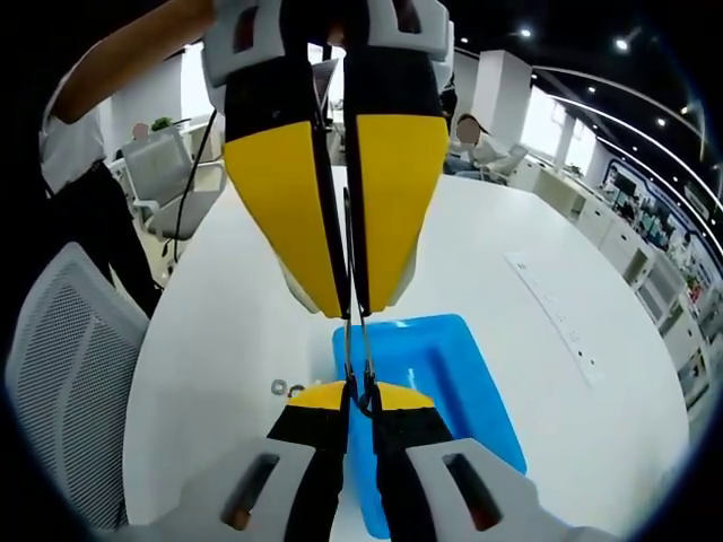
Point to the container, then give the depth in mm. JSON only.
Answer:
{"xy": [452, 383], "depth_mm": 206}

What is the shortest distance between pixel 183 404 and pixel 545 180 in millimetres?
3295

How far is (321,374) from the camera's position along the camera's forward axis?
21.0 cm

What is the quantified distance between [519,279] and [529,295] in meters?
0.038

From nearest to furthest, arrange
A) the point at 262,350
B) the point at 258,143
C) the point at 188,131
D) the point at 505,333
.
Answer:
the point at 258,143
the point at 262,350
the point at 505,333
the point at 188,131

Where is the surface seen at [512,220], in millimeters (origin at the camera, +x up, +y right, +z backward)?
(148, 396, -534)

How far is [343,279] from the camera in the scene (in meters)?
0.062

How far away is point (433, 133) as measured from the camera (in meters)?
0.045

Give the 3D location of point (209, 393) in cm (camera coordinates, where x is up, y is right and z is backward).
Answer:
(-11.2, -14.7, -17.4)

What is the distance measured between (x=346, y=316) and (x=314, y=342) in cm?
18.6

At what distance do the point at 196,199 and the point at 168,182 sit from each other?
0.259m

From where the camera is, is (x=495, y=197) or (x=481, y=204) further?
(x=495, y=197)

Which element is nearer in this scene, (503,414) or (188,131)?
(503,414)

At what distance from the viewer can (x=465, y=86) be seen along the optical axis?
3030mm

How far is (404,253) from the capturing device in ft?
0.180

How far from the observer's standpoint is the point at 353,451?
15.7 cm

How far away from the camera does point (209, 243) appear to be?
342 millimetres

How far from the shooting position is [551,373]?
0.709 feet
